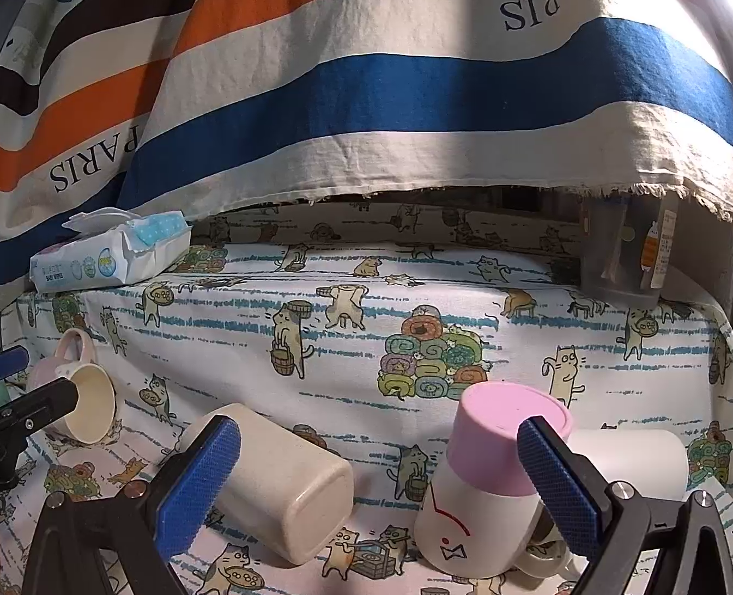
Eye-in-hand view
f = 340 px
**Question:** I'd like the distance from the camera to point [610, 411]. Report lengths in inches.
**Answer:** 7.9 in.

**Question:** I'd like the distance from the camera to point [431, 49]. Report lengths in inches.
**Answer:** 8.0 in.

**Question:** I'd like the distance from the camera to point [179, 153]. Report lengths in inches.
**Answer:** 10.9 in.

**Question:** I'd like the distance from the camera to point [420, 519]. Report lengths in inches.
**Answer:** 6.7 in.

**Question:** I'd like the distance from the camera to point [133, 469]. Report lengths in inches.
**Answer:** 8.4 in.

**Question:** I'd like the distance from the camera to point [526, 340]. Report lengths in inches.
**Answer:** 8.1 in.

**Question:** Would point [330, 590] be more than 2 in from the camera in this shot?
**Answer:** Yes.

